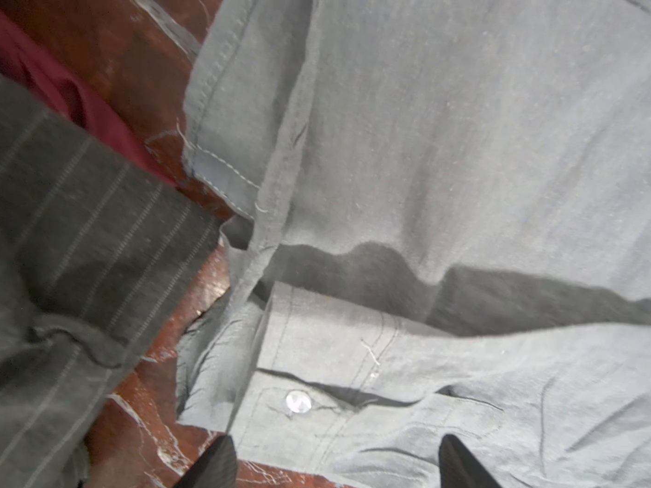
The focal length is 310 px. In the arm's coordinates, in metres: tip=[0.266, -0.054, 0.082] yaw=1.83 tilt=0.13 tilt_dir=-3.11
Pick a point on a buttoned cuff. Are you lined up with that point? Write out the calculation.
Buttoned cuff: at (351, 380)
Spot straight below the gripper: (330, 351)
Gap right in the picture ≈ 0.010 m
Gap up in the picture ≈ -0.017 m
Picture right, in the arm's axes = (cos(yaw), sin(yaw)) = (cos(1.83), sin(1.83)) = (-0.256, 0.967)
Picture up, in the arm's axes = (-sin(yaw), cos(yaw)) = (-0.967, -0.256)
Move = gap right · picture right + gap up · picture up = 0.010 · (-0.256, 0.967) + (-0.017) · (-0.967, -0.256) = (0.014, 0.014) m
Target = tip + move = (0.266, -0.054) + (0.014, 0.014) = (0.280, -0.040) m
Distance to move = √(0.014² + 0.014²) = 0.01980 m
Lined up (within 0.02 m)? 0.01980 < 0.02, so yes
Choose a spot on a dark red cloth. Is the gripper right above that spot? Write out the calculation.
Dark red cloth: at (53, 82)
Spot straight below the gripper: (330, 351)
Gap right in the picture ≈ -0.099 m
Gap up in the picture ≈ 0.103 m
Picture right, in the arm's axes = (cos(yaw), sin(yaw)) = (cos(1.83), sin(1.83)) = (-0.256, 0.967)
Picture up, in the arm's axes = (-sin(yaw), cos(yaw)) = (-0.967, -0.256)
Move = gap right · picture right + gap up · picture up = -0.099 · (-0.256, 0.967) + 0.103 · (-0.967, -0.256) = (-0.074, -0.122) m
Target = tip + move = (0.266, -0.054) + (-0.074, -0.122) = (0.192, -0.176) m
Distance to move = √((-0.074)² + (-0.122)²) = 0.143 m
Lined up (within 0.02 m)? 0.143 ≥ 0.02, so no
